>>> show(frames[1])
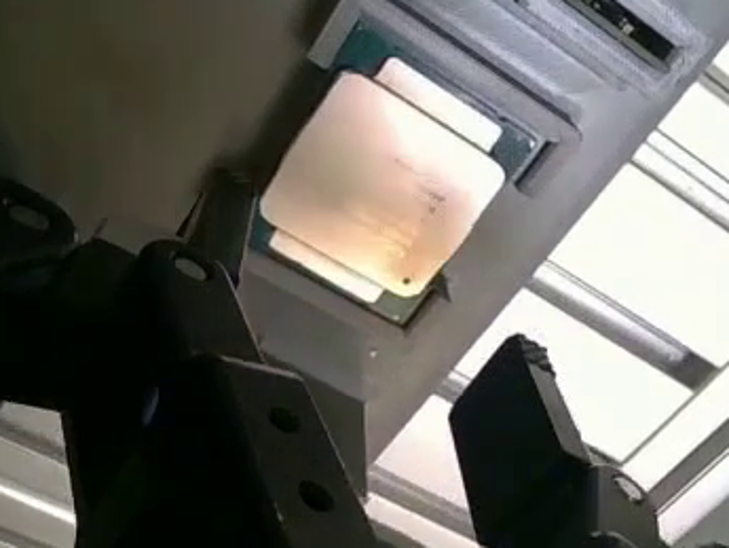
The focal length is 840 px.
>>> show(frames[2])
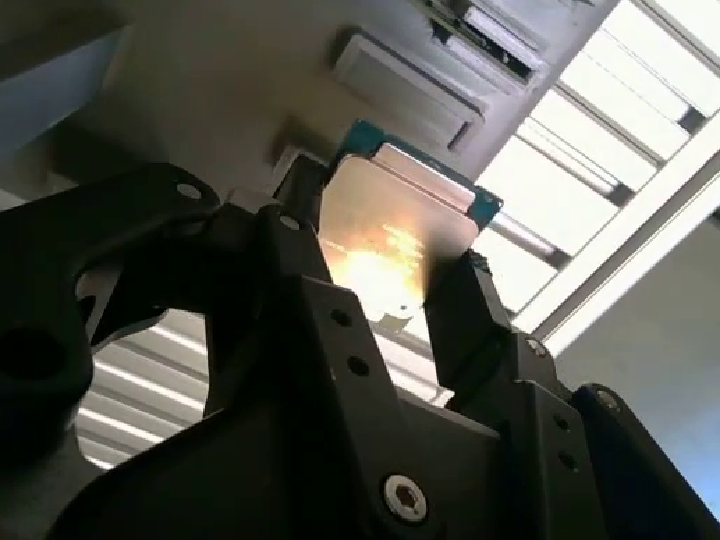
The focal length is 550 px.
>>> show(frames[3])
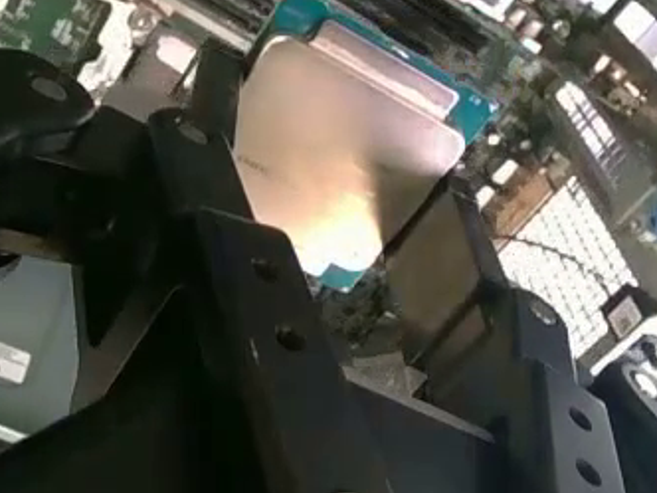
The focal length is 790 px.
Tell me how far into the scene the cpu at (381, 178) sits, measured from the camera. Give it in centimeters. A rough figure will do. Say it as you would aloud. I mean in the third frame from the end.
Eighteen centimetres

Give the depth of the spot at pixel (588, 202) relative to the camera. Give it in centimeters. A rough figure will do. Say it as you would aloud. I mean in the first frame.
Twenty centimetres

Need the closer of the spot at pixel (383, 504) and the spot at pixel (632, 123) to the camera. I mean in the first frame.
The spot at pixel (632, 123)

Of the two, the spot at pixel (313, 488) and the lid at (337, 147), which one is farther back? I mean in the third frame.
The lid at (337, 147)

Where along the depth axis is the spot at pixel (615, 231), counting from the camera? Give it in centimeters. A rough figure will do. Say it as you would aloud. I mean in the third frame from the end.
Twenty-one centimetres

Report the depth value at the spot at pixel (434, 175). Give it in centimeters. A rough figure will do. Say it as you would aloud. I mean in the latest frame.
Fourteen centimetres

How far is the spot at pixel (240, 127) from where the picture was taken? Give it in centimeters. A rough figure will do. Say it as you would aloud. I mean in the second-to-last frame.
Twenty-two centimetres

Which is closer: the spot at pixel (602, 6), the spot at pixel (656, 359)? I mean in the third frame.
The spot at pixel (656, 359)

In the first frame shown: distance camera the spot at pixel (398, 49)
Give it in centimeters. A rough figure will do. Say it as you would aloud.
Seventeen centimetres

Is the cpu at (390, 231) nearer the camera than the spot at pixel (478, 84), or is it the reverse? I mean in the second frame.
The cpu at (390, 231)

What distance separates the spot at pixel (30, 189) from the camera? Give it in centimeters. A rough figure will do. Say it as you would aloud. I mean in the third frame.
Ten centimetres

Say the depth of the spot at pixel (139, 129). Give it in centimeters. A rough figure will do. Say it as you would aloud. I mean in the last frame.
Eleven centimetres

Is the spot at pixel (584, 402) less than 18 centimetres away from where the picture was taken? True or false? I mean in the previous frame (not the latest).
True

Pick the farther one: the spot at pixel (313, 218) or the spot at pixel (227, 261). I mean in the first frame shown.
The spot at pixel (313, 218)

